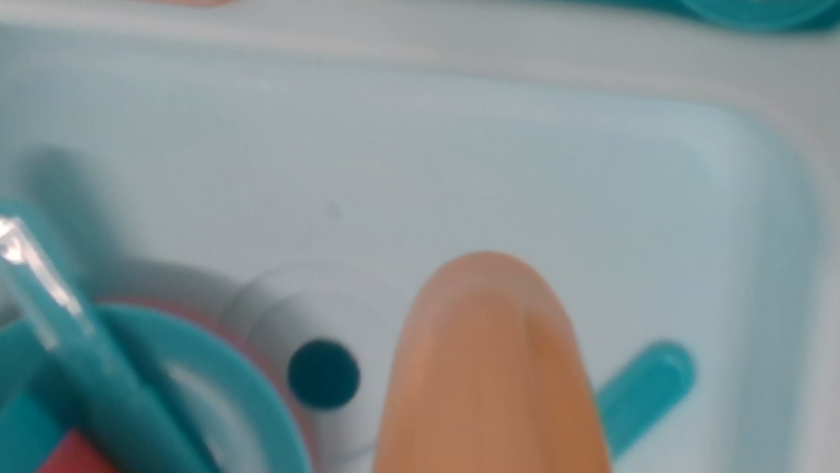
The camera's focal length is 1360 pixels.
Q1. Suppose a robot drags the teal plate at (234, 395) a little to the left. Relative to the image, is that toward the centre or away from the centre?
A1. away from the centre

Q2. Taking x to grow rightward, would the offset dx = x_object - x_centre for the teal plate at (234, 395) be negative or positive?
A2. negative

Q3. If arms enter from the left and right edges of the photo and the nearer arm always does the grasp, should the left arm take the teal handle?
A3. no

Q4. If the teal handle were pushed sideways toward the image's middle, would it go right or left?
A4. left

